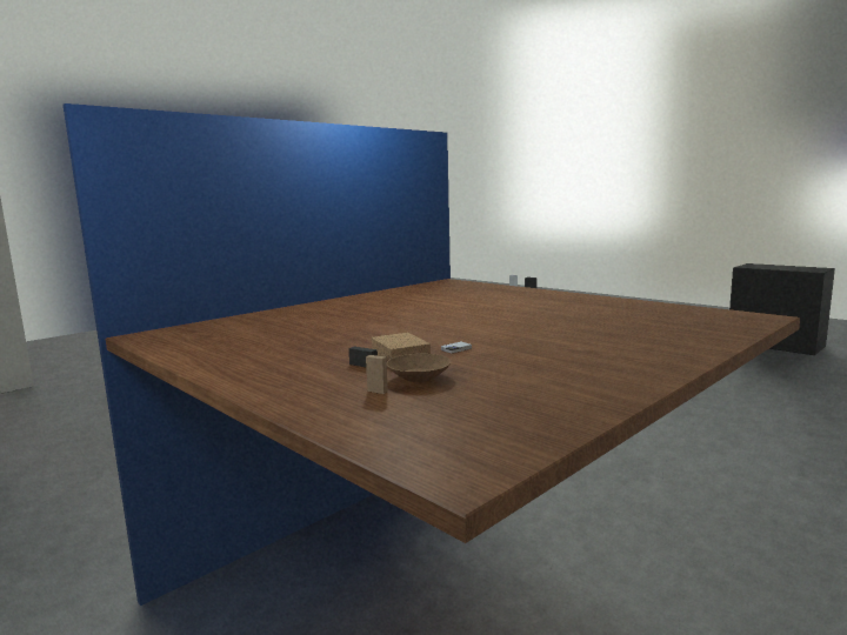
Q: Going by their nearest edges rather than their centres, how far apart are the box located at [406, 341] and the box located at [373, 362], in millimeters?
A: approximately 123 mm
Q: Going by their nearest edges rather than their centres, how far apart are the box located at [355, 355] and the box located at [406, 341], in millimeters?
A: approximately 20 mm
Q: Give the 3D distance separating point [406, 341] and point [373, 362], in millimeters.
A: approximately 195 mm
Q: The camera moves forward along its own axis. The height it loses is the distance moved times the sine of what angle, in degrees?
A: approximately 12 degrees
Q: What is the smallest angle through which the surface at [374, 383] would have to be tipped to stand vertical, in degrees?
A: approximately 0 degrees
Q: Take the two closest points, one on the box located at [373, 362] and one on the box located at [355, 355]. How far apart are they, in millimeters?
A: approximately 113 mm
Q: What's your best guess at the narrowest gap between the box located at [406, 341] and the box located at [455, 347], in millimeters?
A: approximately 48 mm
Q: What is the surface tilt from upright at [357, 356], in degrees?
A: approximately 1 degree
